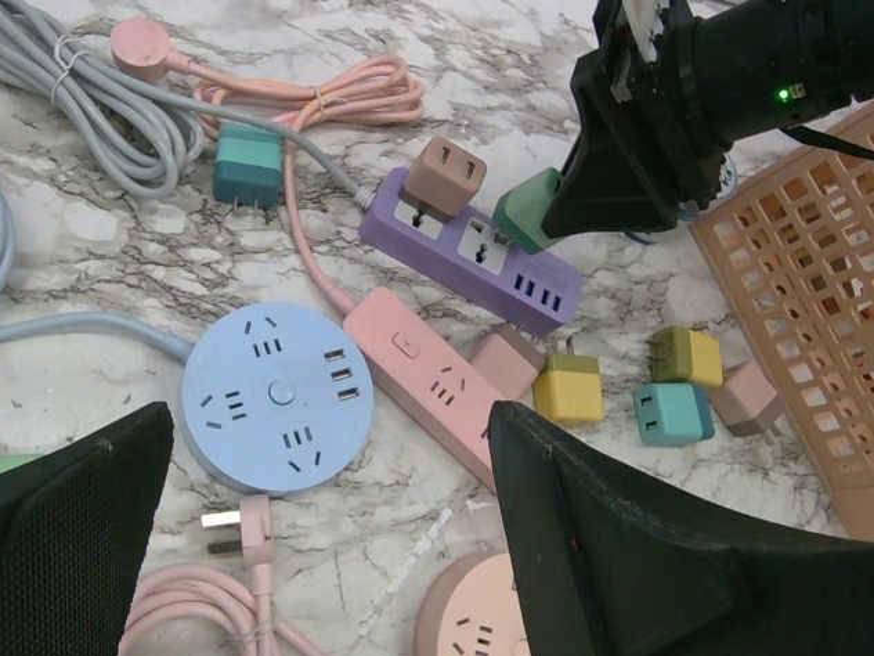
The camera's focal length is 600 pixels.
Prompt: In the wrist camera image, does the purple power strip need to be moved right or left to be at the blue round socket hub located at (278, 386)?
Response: left

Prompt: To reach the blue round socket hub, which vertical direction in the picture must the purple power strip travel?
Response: down

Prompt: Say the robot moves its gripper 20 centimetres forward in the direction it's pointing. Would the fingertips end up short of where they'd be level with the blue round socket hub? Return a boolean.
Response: false

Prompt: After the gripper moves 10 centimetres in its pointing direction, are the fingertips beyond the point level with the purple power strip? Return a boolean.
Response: false

